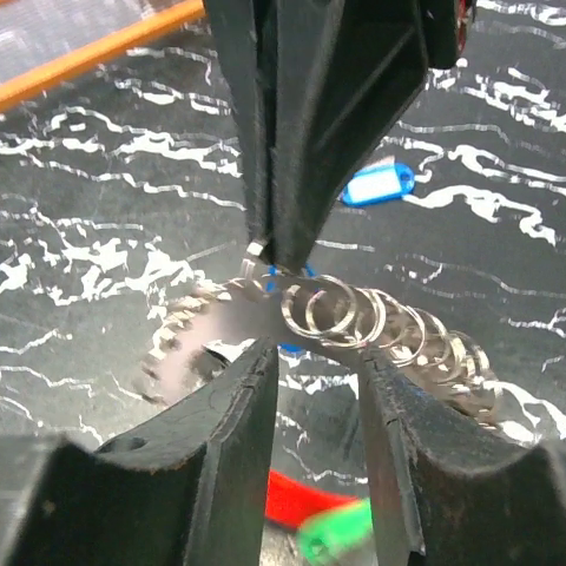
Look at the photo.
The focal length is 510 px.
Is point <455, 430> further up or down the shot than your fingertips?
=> down
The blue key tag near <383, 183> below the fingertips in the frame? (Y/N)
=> N
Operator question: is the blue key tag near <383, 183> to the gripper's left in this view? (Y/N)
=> N
